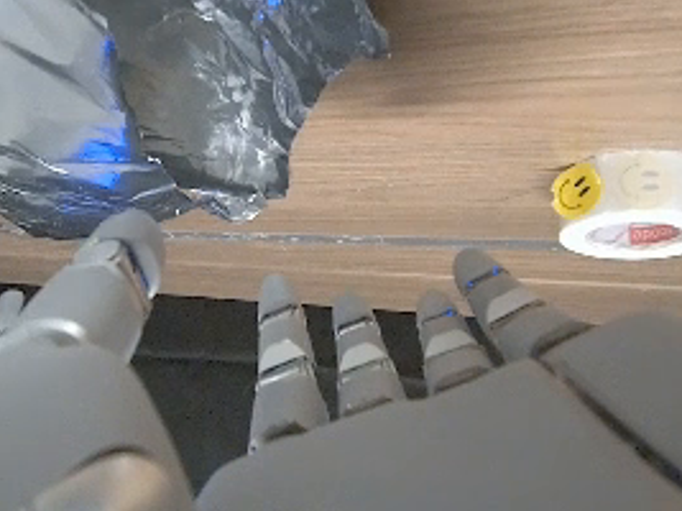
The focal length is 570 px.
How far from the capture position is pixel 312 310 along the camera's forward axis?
0.71 metres

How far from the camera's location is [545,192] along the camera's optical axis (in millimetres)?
335

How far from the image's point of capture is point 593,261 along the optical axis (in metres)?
0.44

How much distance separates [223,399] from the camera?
701 millimetres

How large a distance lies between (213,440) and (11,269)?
0.35 meters

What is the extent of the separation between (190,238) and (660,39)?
0.38 metres

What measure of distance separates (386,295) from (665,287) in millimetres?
256

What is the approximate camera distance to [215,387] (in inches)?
27.85

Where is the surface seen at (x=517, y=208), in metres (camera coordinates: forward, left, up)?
(0.360, -0.106, 0.026)

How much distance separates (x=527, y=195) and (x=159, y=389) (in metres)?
0.56

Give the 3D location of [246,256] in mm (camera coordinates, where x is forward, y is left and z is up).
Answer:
(531, 92, -1)

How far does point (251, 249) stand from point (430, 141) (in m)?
0.25

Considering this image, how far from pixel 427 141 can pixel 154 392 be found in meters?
0.57

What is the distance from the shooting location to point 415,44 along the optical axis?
21.6 centimetres

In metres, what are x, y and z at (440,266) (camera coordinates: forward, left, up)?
(0.498, -0.083, -0.009)

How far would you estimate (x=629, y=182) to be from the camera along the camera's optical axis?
0.28 metres

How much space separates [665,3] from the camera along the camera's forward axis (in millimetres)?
189

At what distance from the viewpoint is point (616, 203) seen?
0.28m
